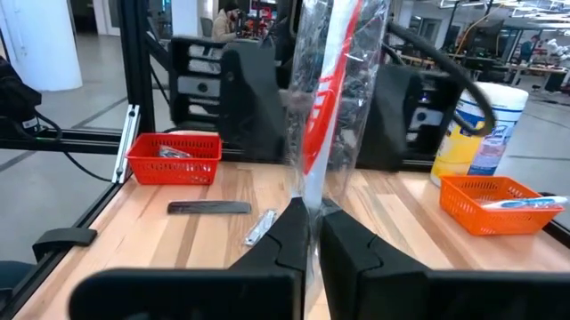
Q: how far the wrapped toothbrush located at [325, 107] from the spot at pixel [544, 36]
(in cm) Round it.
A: about 602 centimeters
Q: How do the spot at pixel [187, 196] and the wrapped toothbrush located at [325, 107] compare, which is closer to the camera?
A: the wrapped toothbrush located at [325, 107]
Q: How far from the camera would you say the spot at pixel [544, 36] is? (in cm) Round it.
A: about 430 centimeters
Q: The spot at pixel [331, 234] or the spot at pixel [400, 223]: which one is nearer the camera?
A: the spot at pixel [331, 234]
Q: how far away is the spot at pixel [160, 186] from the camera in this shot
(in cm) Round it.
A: about 50 centimeters
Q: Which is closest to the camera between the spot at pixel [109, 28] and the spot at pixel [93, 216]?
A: the spot at pixel [93, 216]
